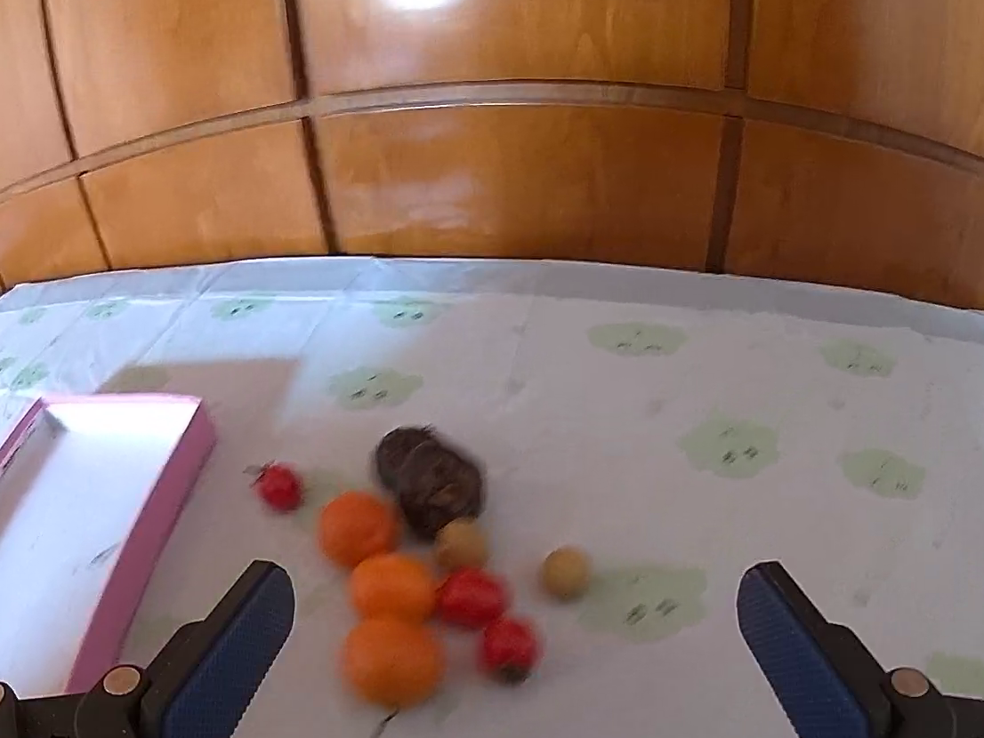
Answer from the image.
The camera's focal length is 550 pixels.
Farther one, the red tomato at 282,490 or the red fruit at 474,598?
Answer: the red tomato
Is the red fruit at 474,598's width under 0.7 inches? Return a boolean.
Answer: false
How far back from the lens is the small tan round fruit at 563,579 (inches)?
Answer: 9.4 inches
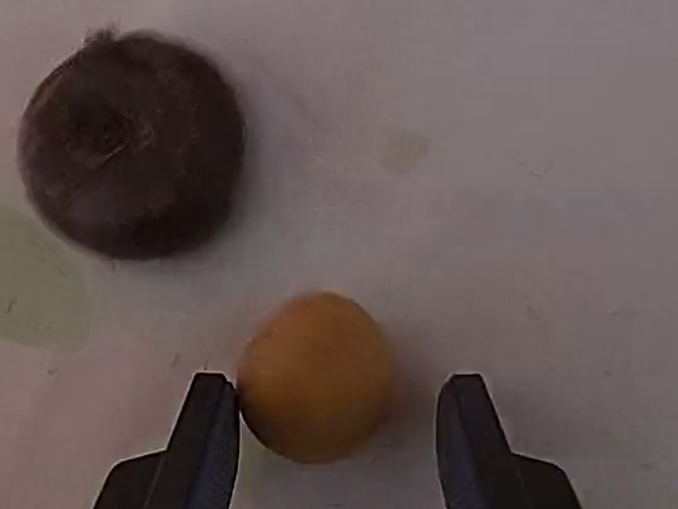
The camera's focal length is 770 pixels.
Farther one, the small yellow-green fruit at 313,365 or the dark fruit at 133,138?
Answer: the dark fruit
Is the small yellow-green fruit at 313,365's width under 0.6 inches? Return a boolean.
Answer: false
